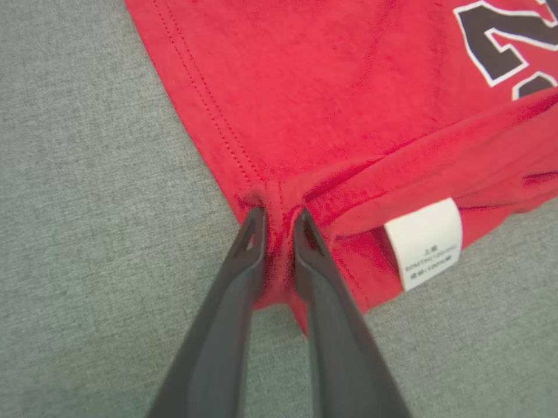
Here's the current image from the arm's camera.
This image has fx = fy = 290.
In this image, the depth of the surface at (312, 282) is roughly 7.4 cm.
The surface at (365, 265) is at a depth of 12.3 cm.
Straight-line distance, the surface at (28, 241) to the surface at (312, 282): 11.6 cm.
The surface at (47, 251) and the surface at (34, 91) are 7.3 cm apart.
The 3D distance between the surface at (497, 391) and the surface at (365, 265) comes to 8.6 cm.
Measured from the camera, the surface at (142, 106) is 12.2 cm away.
